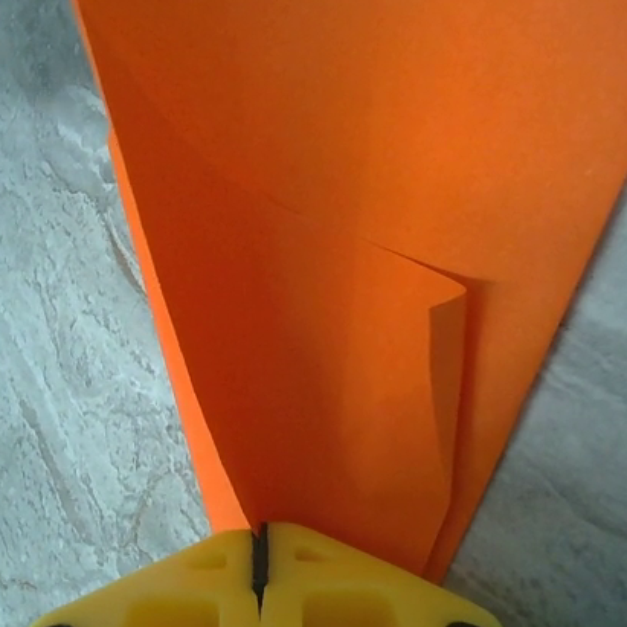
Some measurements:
how much to nudge the hand left or right for the orange paper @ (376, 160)

right: 1.7 centimetres

How far does the hand have to reach forward to get level with the orange paper?

1.8 centimetres

